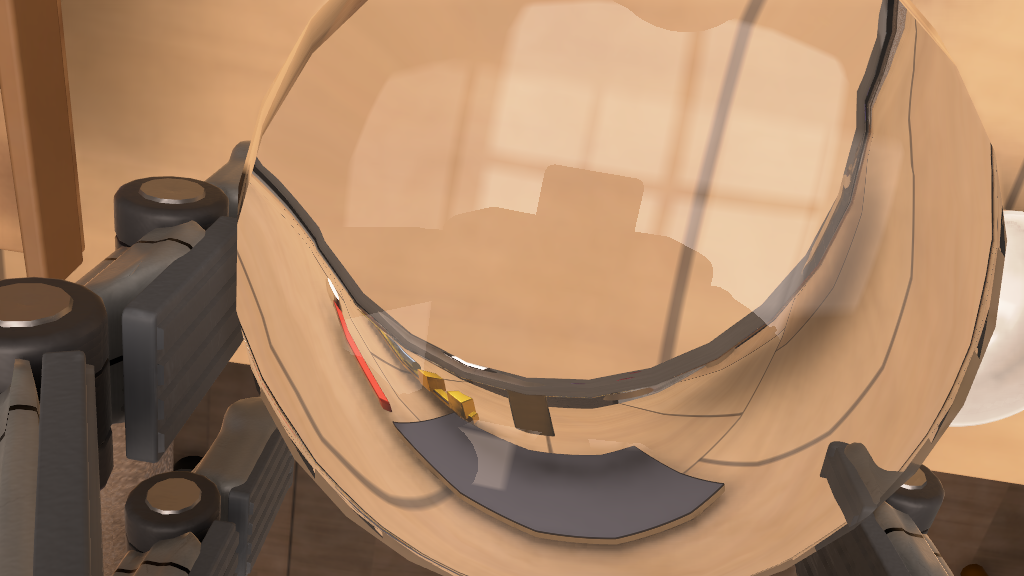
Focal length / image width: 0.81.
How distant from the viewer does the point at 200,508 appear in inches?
5.42

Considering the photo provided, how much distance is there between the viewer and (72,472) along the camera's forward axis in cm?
6.5

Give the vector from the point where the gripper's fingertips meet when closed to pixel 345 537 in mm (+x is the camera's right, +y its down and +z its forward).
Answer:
(-320, 452, 1434)

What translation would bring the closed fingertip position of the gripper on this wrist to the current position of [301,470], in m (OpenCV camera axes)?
(-0.389, 0.312, 1.375)

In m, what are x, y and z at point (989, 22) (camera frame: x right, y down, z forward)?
(0.234, -0.130, 0.409)

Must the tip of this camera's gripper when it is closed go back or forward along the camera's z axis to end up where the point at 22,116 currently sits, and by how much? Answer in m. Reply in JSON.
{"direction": "forward", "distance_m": 0.123}

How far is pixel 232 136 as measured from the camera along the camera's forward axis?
0.439 metres

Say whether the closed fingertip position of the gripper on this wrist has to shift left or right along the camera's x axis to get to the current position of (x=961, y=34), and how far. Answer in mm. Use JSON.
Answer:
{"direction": "right", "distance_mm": 218}

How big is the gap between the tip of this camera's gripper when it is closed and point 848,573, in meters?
0.058

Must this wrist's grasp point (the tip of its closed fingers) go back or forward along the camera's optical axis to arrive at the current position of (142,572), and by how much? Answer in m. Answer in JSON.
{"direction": "back", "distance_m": 0.026}

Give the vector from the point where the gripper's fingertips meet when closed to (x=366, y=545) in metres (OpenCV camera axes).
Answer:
(-0.281, 0.469, 1.440)

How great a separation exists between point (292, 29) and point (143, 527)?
33.3 centimetres

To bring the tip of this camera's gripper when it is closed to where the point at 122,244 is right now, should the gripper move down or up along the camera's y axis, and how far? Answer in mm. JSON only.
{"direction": "up", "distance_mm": 28}

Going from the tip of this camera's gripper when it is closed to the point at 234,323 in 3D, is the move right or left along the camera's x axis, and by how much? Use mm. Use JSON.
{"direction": "left", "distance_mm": 42}

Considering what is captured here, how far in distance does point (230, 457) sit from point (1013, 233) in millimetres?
424

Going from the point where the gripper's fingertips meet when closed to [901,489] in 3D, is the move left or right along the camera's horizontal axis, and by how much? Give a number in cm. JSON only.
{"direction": "right", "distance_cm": 5.7}

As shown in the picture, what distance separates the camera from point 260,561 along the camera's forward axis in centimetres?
161.4

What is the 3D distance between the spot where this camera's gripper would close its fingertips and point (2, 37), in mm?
222

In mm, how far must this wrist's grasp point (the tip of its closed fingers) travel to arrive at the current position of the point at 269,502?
54
